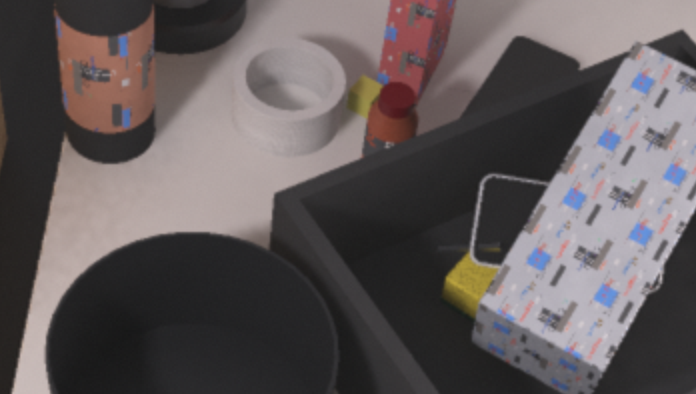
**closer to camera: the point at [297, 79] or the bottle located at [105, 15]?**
bottle located at [105, 15]

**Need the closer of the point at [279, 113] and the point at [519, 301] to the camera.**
point at [519, 301]

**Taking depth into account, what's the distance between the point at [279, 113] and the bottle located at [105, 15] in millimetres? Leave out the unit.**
188

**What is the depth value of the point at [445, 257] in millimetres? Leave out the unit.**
1186

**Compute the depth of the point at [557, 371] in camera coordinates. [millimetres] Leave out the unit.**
1042

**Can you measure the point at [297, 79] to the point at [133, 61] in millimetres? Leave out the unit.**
199

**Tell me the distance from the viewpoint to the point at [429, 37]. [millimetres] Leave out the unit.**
1223

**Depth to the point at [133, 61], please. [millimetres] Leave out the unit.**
1134

